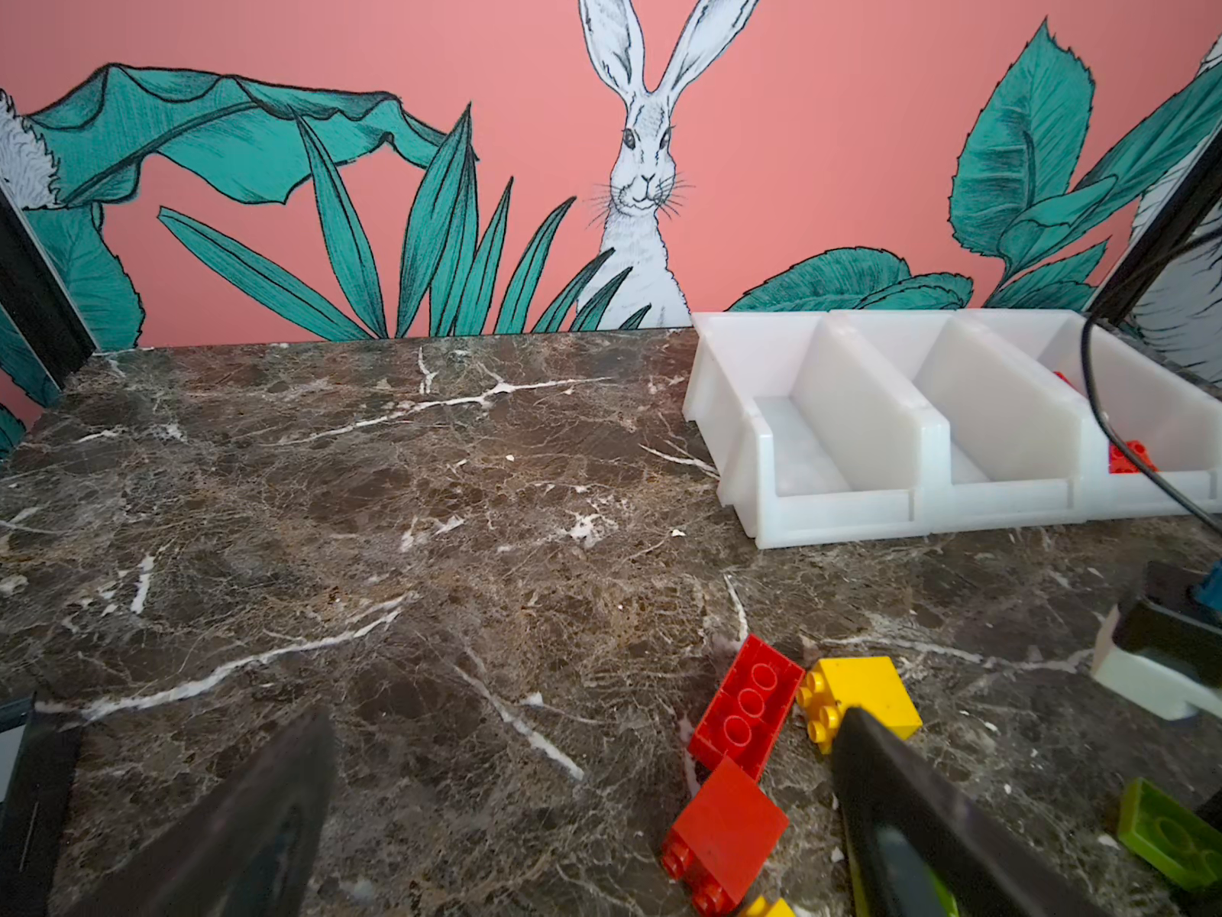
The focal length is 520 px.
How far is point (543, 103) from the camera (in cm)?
43.7
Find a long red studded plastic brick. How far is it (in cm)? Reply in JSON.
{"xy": [742, 717], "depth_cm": 24.2}
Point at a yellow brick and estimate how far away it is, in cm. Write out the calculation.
Position in the image: (845, 682)
Opposite edges: (804, 710), (906, 691)
Size in the image = √((906 - 804)² + (710 - 691)²) = 104 px
True size ≈ 4.9 cm
Depth = focal length × true size / size in the image = 520 × 4.9 / 104 = 24.5 cm
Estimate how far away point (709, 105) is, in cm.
46.3
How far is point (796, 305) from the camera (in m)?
0.607
